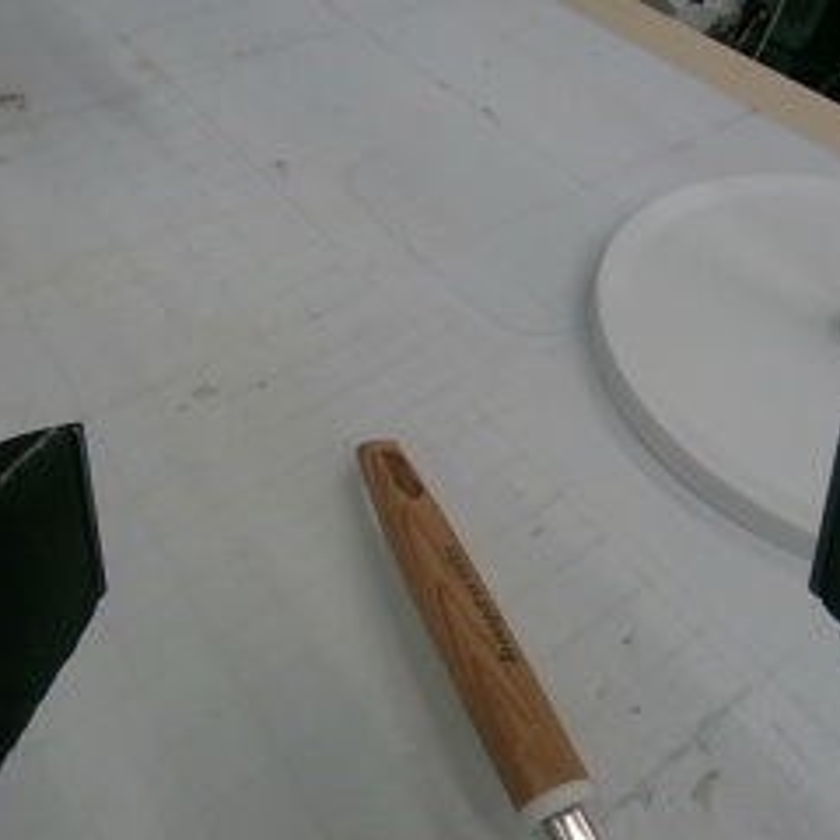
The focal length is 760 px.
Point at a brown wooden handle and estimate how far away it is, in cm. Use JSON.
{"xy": [505, 701], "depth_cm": 18.7}
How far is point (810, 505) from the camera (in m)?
0.232
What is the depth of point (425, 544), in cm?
21.6
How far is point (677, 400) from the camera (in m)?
0.259
